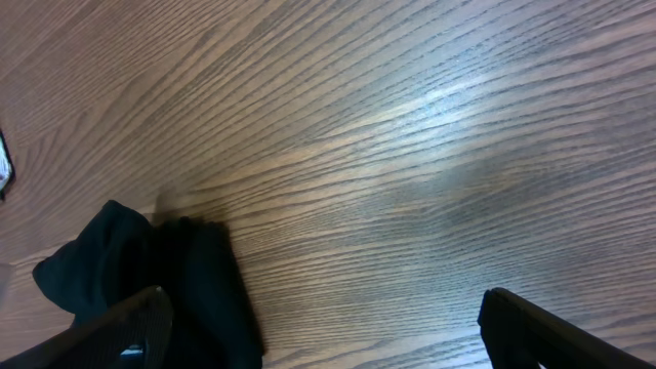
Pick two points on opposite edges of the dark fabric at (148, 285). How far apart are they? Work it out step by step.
Real span ≈ 17.8 cm
Edge pixels: (40, 262), (250, 308)
Span in the image = √((250 − 40)² + (308 − 262)²) = 215 px
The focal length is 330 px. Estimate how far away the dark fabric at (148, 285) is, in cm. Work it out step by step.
Depth = focal length × real span ÷ span in the image = 330 × 17.8 ÷ 215 = 27.3 cm
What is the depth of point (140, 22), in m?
0.306
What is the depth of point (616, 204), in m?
0.189
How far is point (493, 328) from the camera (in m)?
0.089
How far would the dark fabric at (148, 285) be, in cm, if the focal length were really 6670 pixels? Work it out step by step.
Depth = focal length × real span ÷ span in the image = 6670 × 17.8 ÷ 215 = 552.2 cm
